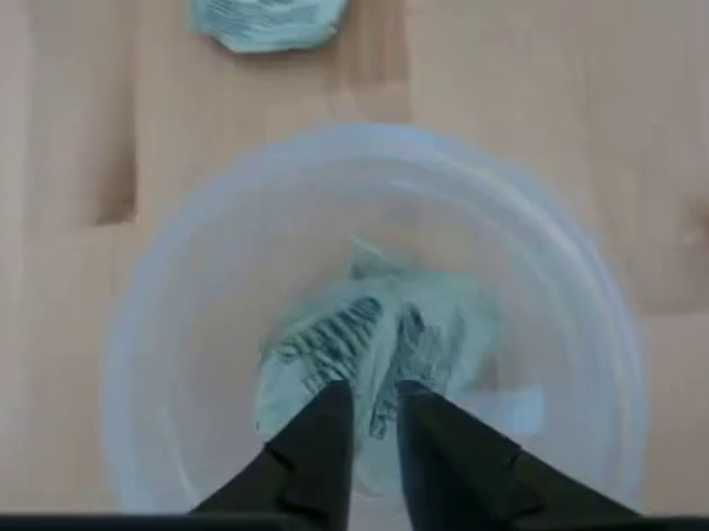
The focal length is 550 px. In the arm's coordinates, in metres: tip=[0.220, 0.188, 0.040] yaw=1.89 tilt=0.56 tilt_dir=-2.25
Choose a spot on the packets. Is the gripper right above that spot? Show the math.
Packets: pixel (367, 341)
Going straight down, the gripper lands at: (410, 391)
Offset right in the image ≈ -0.007 m
Offset up in the image ≈ 0.013 m
Image right, in the arm's axes = (cos(yaw), sin(yaw)) = (cos(1.89), sin(1.89)) = (-0.314, 0.949)
Image up, in the arm's axes = (-sin(yaw), cos(yaw)) = (-0.949, -0.314)
Move = offset right × image right + offset up × image up = -0.007 × (-0.314, 0.949) + 0.013 × (-0.949, -0.314) = (-0.010, -0.011) m
Target = tip + move = (0.220, 0.188) + (-0.010, -0.011) = (0.210, 0.177) m
Length of the move = √((-0.010)² + (-0.011)²) = 0.015 m
Lined up (within 0.02 m)? 0.015 < 0.02, so yes
